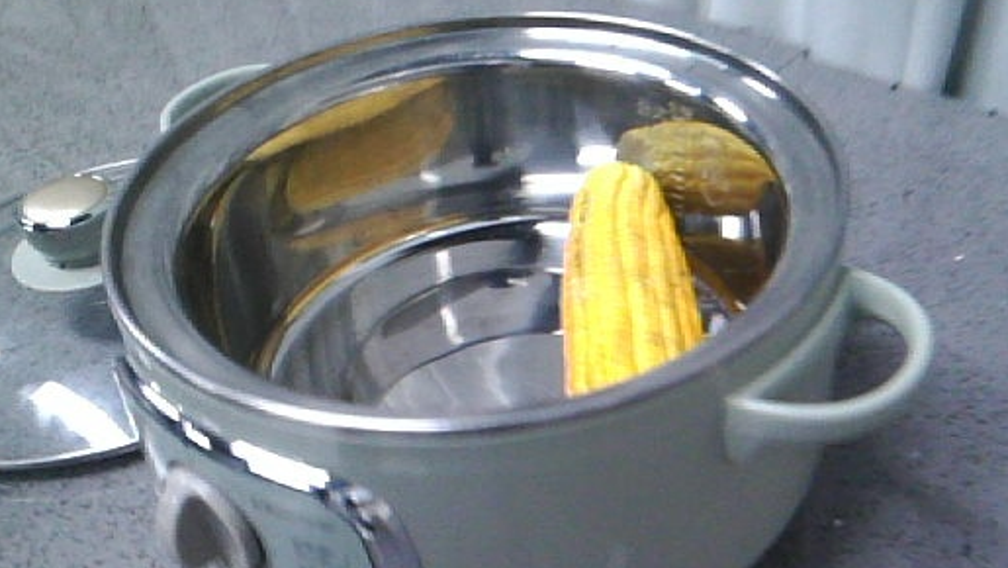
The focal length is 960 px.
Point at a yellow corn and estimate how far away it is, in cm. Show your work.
Pixel: (631, 304)
Edges: (562, 280), (691, 274)
Size in pixels = sqrt((691 - 562)^2 + (280 - 274)^2) = 129 px
Real size ≈ 4.7 cm
Depth = focal length * real size / size in pixels = 960 * 4.7 / 129 = 35.0 cm
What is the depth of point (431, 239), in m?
0.418
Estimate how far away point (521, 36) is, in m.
0.393
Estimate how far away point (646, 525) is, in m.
0.274
